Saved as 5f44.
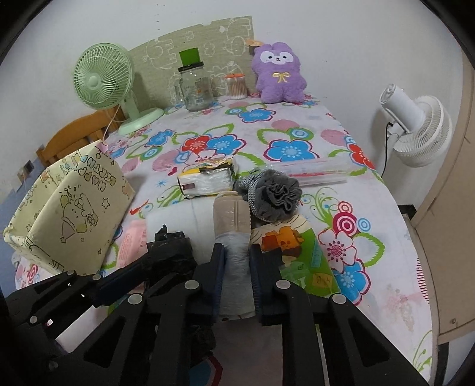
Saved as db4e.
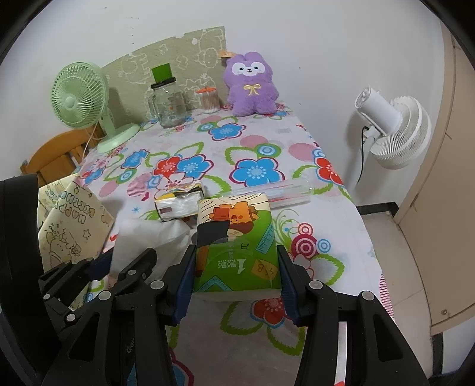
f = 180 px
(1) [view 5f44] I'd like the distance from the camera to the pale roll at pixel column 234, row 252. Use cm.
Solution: 12.1
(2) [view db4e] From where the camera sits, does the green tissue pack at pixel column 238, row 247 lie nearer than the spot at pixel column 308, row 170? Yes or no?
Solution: yes
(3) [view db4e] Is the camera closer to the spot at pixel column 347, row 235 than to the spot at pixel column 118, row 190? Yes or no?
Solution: yes
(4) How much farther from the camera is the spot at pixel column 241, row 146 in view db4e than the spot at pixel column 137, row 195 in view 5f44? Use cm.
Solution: 9.3
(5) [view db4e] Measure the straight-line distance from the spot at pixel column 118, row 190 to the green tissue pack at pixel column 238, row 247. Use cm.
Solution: 29.8
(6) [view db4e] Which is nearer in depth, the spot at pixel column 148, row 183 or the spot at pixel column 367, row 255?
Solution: spot at pixel column 367, row 255
